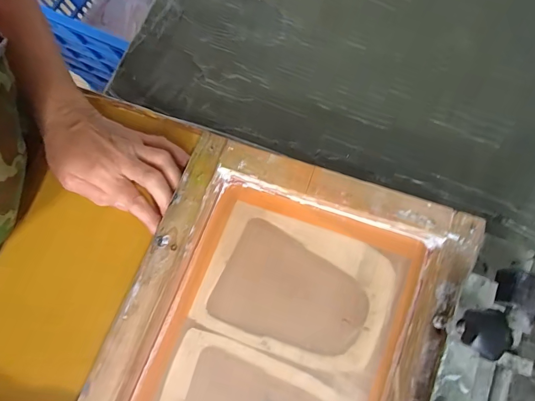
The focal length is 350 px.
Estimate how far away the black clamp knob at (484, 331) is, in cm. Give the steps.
Edge pixels: (456, 328), (510, 328)
Physical span ≈ 3.9 cm
Span in the image = 510 - 456 = 54 px
Distance = focal length * physical span / span in the image = 350 * 3.9 / 54 = 25.3 cm
